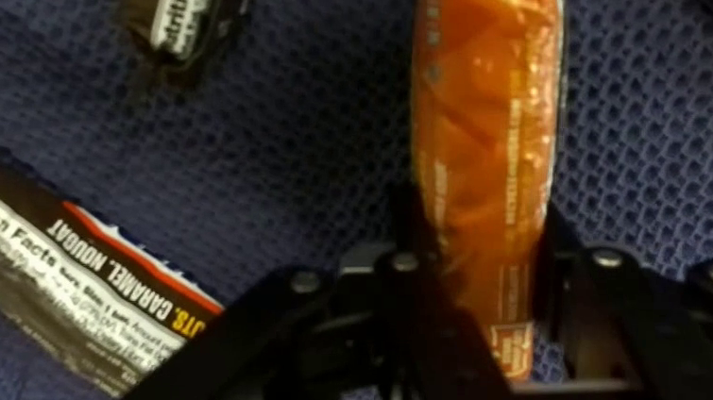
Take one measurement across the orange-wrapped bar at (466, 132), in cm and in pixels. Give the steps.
True size ≈ 2.9 cm
Edge pixels: (410, 128), (557, 140)
Size in pixels = √((557 − 410)² + (140 − 128)²) = 147 px
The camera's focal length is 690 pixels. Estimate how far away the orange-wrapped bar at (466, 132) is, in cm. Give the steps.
Depth = focal length × true size ÷ size in pixels = 690 × 2.9 ÷ 147 = 13.6 cm
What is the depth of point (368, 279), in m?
0.127
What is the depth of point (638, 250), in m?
0.185
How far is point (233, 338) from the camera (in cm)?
10.6
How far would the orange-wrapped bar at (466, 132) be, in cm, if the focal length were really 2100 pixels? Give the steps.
Depth = focal length × true size ÷ size in pixels = 2100 × 2.9 ÷ 147 = 41.4 cm
